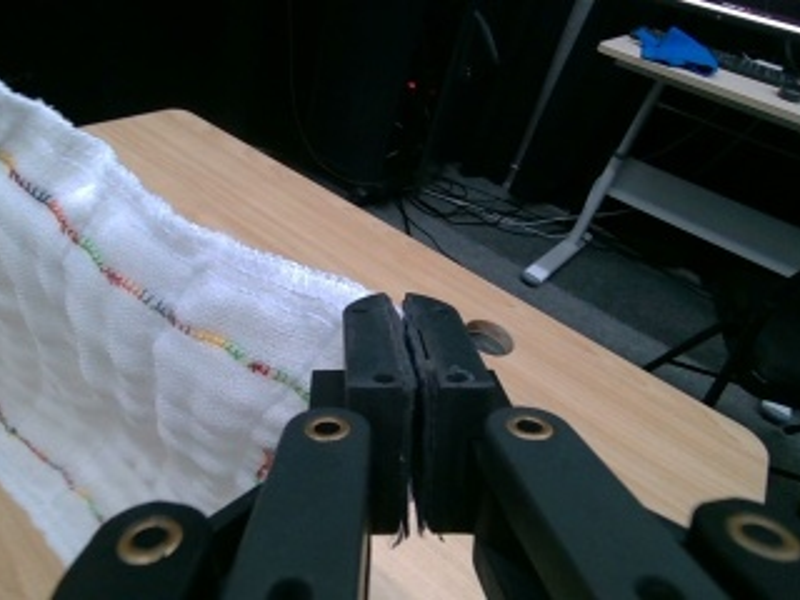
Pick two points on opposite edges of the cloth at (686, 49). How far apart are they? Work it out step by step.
Real size: about 22.2 cm
Edge pixels: (635, 36), (715, 57)
Size in pixels = sqrt((715 - 635)^2 + (57 - 36)^2) = 83 px
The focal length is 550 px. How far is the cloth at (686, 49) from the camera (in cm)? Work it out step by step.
Depth = focal length * real size / size in pixels = 550 * 22.2 / 83 = 147.1 cm
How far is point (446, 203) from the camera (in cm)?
215.3
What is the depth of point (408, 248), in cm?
61.0
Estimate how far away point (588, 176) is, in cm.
211.1
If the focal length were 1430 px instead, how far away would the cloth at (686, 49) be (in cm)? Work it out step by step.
Depth = focal length * real size / size in pixels = 1430 * 22.2 / 83 = 382.5 cm
